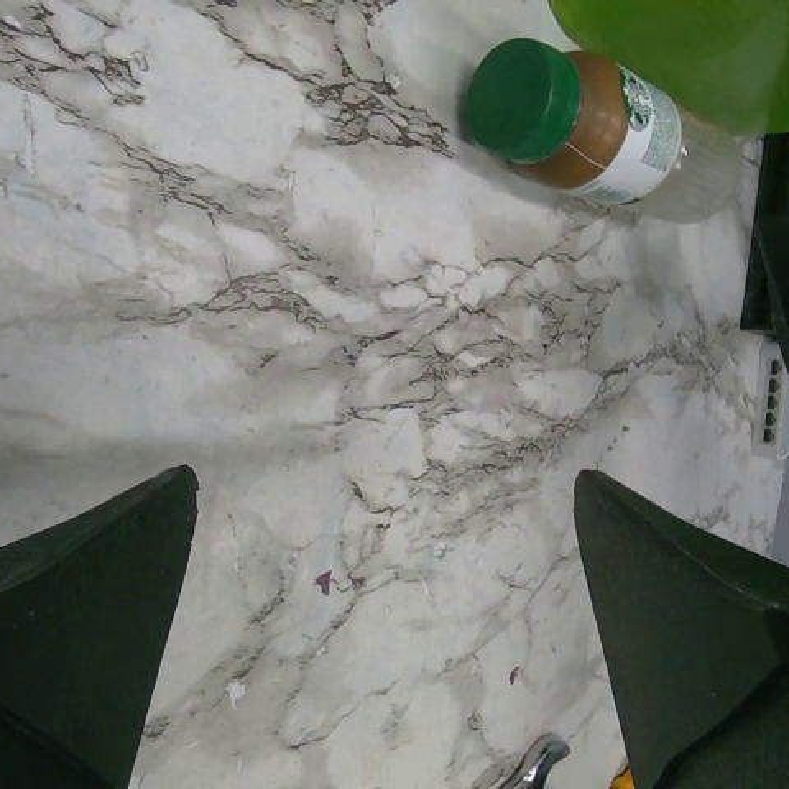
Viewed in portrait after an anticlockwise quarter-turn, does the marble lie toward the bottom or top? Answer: Bottom.
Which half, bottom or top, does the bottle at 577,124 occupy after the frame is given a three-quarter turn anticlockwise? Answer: Bottom.
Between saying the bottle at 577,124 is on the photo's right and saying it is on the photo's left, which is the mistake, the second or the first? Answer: The second.
